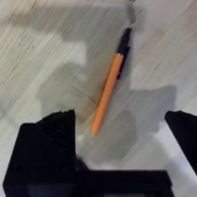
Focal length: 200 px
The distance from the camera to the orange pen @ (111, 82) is 263 mm.
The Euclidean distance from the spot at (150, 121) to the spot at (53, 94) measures 141 mm.
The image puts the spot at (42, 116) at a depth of 274 mm.
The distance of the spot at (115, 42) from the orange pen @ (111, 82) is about 51 mm.
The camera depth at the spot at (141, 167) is 309 mm.
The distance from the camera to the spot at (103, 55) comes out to 263 mm.
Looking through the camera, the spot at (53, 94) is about 269 mm away.
